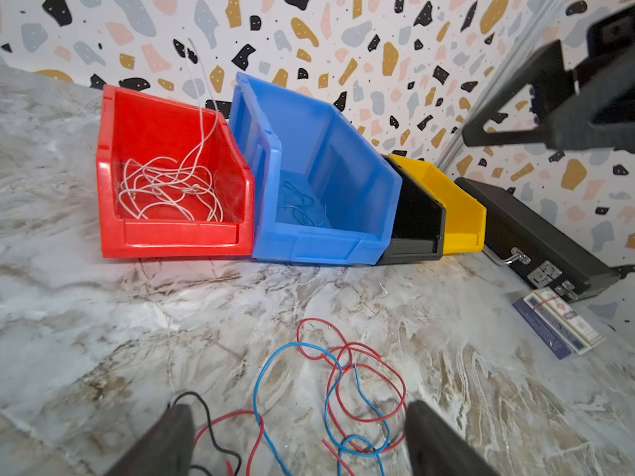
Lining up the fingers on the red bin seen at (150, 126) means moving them 7 inches left and 3 inches up.
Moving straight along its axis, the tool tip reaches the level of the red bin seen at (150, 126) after 11 inches.
